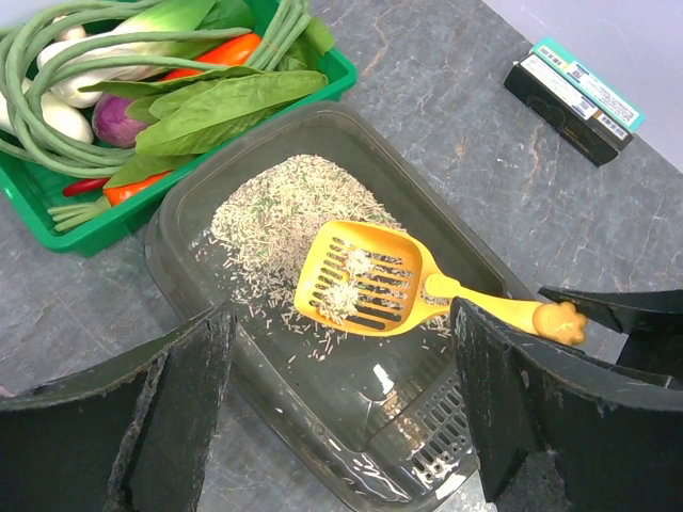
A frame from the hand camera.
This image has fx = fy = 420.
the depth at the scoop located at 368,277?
About 15.0 inches
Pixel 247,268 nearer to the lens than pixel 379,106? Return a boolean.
True
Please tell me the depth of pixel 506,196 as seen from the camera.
About 21.2 inches
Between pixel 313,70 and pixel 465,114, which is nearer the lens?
Pixel 313,70
